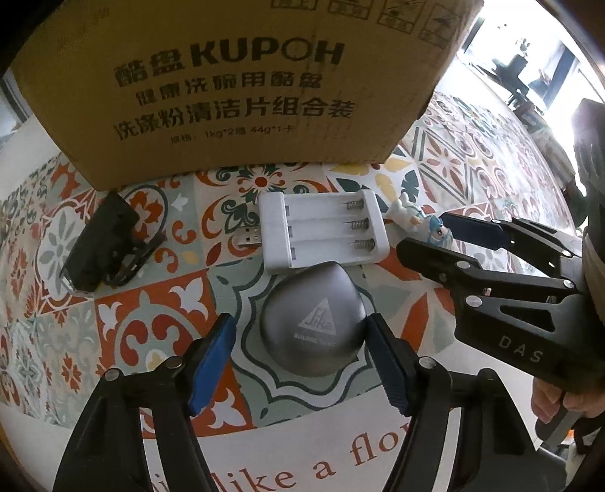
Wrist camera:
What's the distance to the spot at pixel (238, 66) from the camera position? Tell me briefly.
Close to 0.074 m.

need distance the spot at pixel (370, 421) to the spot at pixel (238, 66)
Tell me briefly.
roughly 0.207 m

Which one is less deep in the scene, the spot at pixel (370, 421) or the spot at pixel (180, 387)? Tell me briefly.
Pretty sure it's the spot at pixel (180, 387).

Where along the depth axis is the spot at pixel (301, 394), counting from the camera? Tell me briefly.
Estimated at 0.118 m.

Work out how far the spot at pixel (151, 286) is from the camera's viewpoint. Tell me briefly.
Depth: 0.123 m.

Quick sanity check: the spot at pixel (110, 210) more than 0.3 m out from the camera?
no

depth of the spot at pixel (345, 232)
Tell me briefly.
Estimated at 0.142 m.

